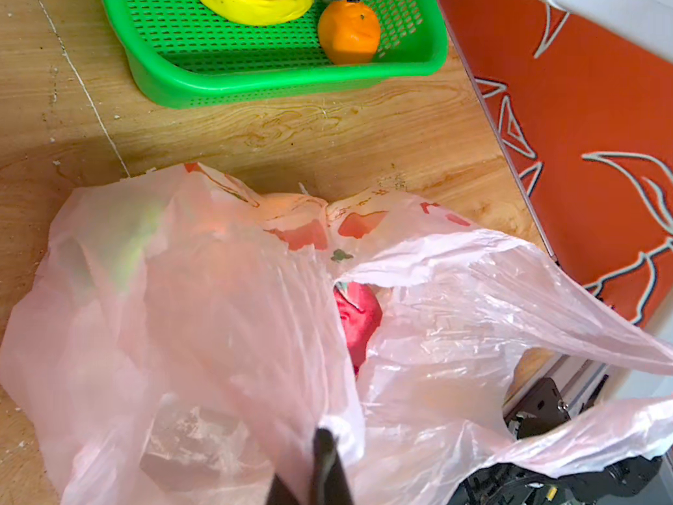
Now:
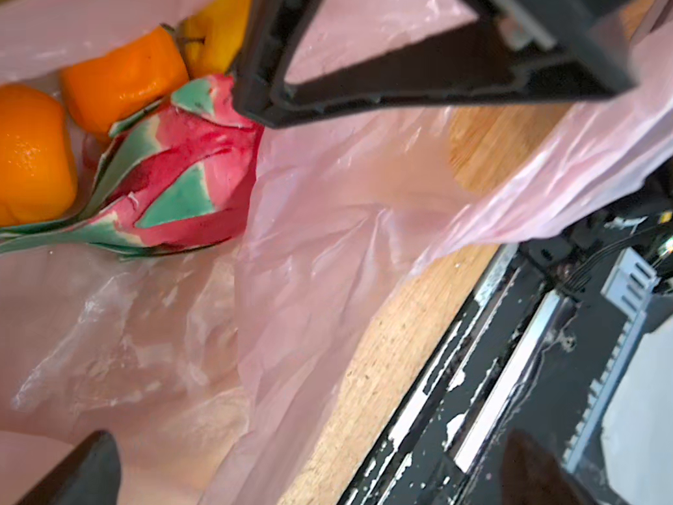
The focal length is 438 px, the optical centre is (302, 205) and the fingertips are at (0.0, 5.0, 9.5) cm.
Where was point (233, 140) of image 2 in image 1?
[355, 320]
